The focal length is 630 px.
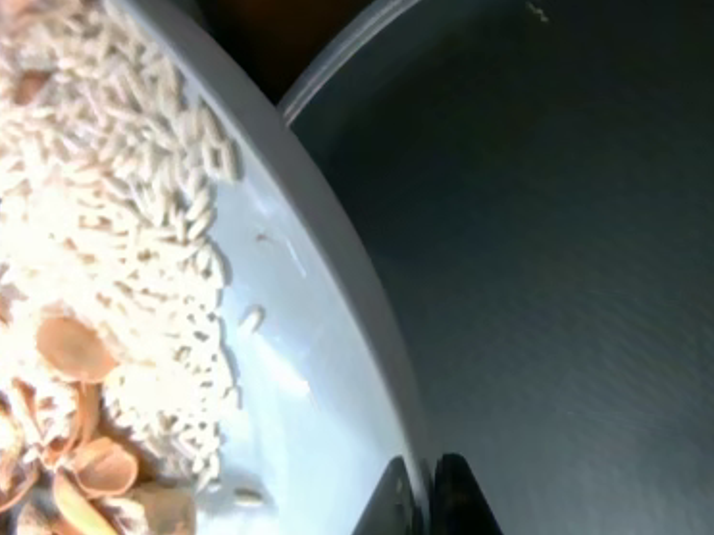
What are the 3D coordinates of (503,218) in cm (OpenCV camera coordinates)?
(4.7, -1.6, 19.6)

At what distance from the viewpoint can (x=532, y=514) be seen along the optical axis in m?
0.224

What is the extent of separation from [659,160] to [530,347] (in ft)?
0.239

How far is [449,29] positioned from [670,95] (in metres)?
0.068

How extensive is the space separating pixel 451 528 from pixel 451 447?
0.161m

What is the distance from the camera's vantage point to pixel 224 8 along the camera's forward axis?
0.203 m

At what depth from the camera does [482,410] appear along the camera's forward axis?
0.217 m

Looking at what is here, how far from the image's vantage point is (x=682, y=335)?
0.629 feet

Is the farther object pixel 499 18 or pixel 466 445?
pixel 466 445

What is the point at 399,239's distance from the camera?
8.13 inches

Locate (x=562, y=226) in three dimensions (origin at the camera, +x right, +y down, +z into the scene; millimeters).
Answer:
(65, -13, 191)

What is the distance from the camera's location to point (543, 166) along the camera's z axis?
0.188 metres

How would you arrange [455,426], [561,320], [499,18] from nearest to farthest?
[499,18]
[561,320]
[455,426]

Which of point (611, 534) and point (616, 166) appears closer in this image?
point (616, 166)

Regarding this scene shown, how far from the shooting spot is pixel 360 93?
0.643 ft

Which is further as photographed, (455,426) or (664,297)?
(455,426)

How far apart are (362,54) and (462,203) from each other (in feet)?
0.180

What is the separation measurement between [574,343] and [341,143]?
0.331 feet

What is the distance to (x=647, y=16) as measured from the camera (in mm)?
168

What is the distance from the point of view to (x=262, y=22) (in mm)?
202

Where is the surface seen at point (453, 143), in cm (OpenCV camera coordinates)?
(3.0, -3.9, 19.3)

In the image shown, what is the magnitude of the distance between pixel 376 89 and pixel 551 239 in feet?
0.238

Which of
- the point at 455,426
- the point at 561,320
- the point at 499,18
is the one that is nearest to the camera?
the point at 499,18
